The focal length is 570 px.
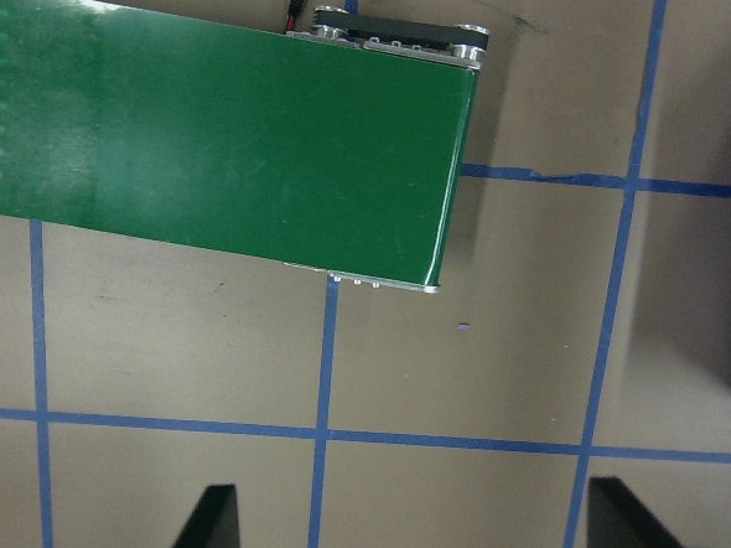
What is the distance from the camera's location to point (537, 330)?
49.4 cm

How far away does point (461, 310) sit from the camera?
489 millimetres

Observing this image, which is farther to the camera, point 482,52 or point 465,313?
point 465,313

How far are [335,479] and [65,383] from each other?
0.251 m

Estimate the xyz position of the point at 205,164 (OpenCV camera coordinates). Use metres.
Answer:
(-0.110, -0.075, 0.393)

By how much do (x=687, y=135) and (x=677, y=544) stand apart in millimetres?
436

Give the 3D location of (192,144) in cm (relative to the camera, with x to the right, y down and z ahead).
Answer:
(-11.7, -8.8, 39.0)

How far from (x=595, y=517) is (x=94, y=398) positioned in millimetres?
466

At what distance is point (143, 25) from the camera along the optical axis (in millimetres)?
374

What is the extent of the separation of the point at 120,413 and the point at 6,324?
0.121 m

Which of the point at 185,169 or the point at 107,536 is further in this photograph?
the point at 107,536

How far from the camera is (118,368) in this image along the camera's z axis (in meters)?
0.494

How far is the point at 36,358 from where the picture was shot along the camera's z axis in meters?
0.491

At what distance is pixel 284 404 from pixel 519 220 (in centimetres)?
25.7

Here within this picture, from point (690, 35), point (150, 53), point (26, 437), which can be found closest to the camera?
point (150, 53)

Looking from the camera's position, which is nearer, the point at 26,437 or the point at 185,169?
the point at 185,169

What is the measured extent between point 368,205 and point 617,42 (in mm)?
240

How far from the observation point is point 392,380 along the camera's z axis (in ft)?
1.642

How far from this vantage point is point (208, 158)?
392 millimetres

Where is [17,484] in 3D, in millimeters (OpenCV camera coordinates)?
(-313, 189, 515)

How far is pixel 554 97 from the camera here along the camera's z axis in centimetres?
45.4

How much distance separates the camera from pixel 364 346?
1.620 ft

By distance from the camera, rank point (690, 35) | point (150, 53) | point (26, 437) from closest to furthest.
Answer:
point (150, 53) < point (690, 35) < point (26, 437)
